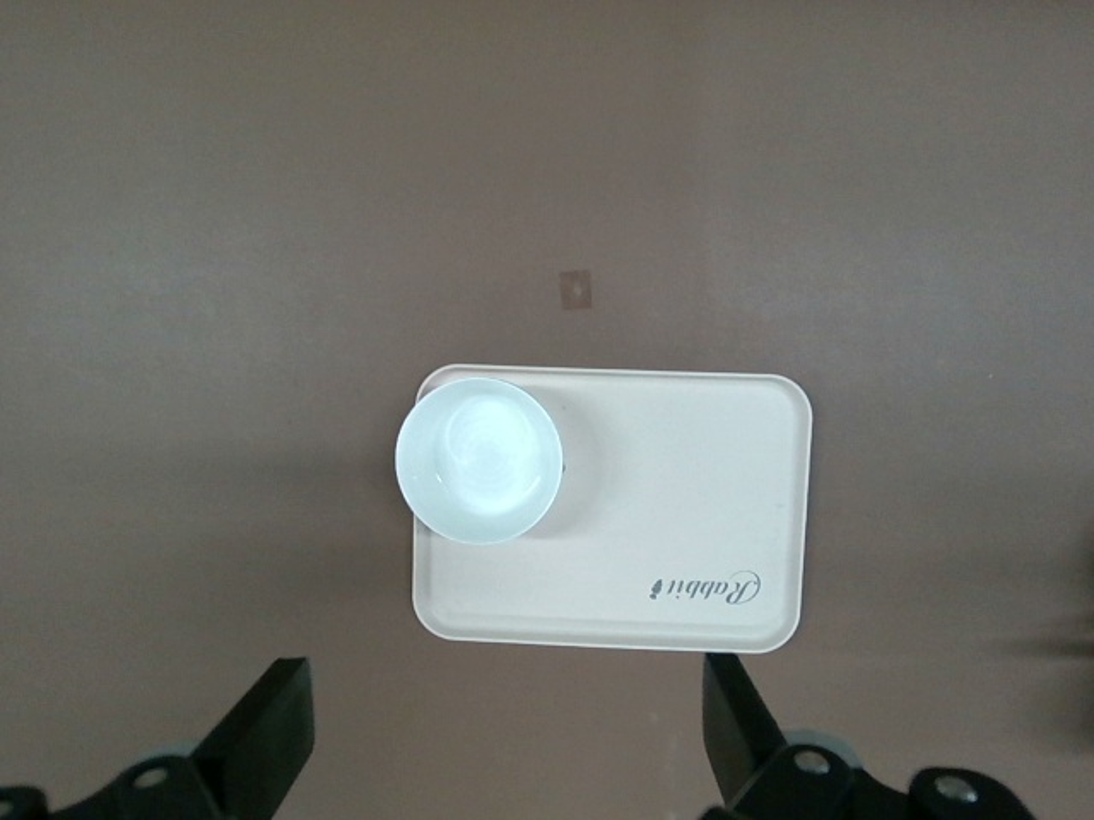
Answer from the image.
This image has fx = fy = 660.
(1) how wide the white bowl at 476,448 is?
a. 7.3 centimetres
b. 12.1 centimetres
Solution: b. 12.1 centimetres
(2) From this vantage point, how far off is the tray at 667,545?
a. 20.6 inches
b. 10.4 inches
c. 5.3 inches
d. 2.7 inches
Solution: a. 20.6 inches
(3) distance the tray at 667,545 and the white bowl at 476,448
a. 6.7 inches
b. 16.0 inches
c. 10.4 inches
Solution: a. 6.7 inches
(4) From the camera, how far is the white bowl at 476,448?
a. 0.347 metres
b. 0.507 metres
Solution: b. 0.507 metres
